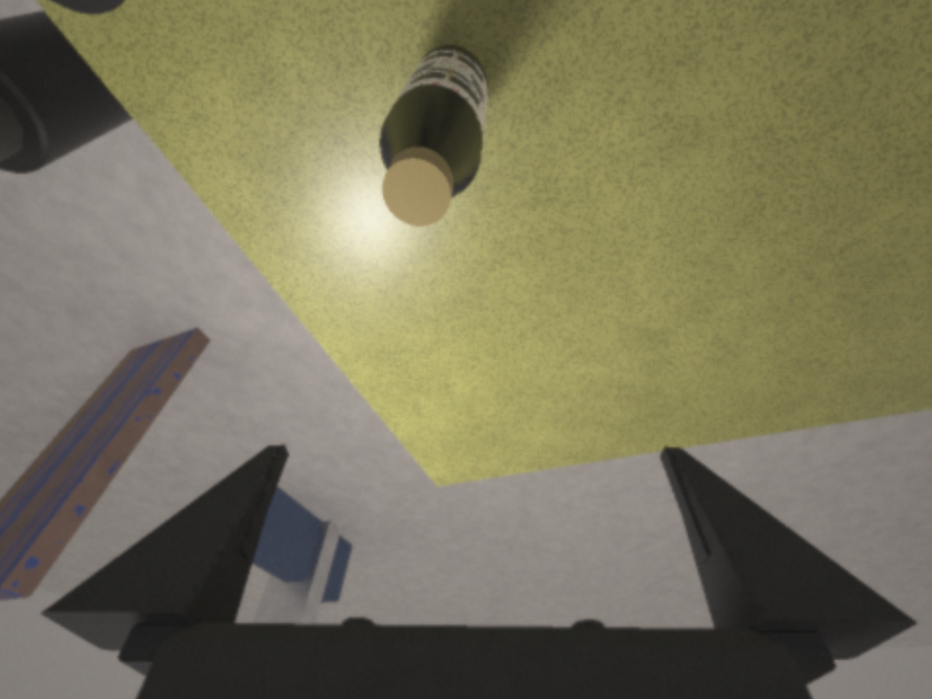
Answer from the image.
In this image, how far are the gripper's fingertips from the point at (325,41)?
The gap is 312 mm.

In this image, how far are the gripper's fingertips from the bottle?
The gap is 154 mm.

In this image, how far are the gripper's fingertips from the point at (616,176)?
The gap is 306 mm.

